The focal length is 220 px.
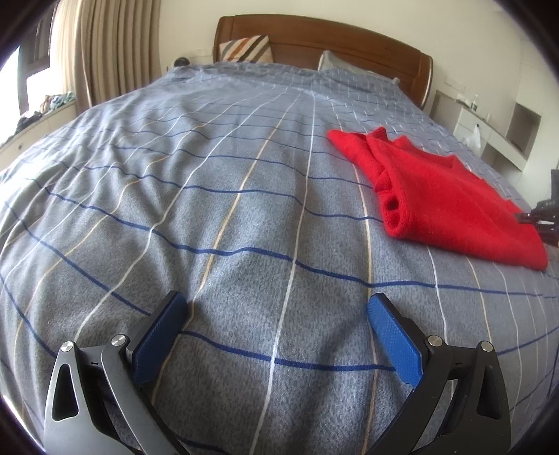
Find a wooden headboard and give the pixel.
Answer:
[314,35]

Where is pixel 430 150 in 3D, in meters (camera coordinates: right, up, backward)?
(0.321, 0.170, -0.341)

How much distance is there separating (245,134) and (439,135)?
2.514 ft

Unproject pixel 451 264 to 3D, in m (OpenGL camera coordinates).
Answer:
(0.128, -0.023, -0.118)

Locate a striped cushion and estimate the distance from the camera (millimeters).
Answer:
[248,49], 1162 millimeters

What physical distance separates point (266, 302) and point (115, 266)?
0.286 feet

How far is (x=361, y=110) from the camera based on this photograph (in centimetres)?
47.9

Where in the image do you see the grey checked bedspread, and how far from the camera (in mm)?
[210, 210], 136 mm

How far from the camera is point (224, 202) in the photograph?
0.14 metres

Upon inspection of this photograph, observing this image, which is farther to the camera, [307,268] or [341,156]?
[341,156]

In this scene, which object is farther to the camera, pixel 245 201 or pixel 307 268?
pixel 245 201

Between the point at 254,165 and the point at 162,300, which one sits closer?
the point at 162,300

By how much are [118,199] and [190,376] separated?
0.14 m

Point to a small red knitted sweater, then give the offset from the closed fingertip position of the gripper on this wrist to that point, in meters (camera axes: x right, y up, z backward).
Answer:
[440,196], offset (0.144, 0.066, -0.016)

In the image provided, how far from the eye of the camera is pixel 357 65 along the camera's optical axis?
116.3 cm

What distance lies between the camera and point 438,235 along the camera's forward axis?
12.1cm

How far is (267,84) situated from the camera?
2.165 feet

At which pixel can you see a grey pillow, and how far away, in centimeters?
(335, 61), 110.5 centimeters

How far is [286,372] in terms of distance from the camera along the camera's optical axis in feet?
0.24

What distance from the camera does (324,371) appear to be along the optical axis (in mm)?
73

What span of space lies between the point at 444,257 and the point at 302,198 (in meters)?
0.12

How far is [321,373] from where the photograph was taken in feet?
0.24
